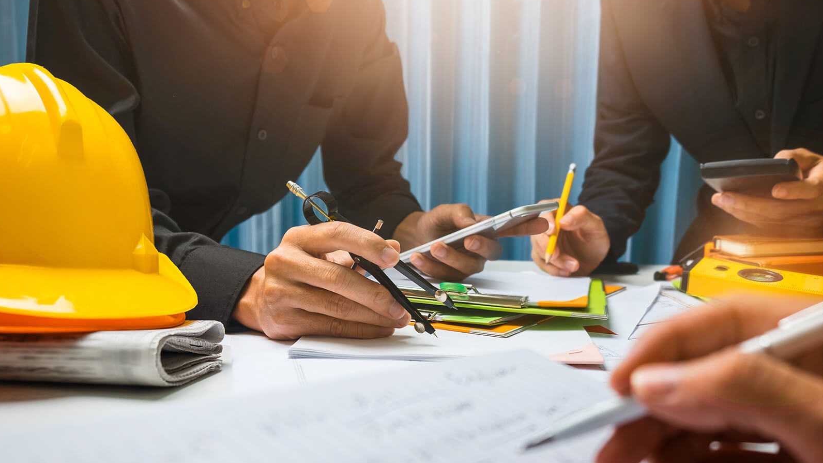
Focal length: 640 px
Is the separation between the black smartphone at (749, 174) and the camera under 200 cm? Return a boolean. True
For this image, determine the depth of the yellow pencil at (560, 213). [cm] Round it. 86 cm from the camera.
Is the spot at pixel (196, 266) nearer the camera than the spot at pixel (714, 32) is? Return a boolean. True
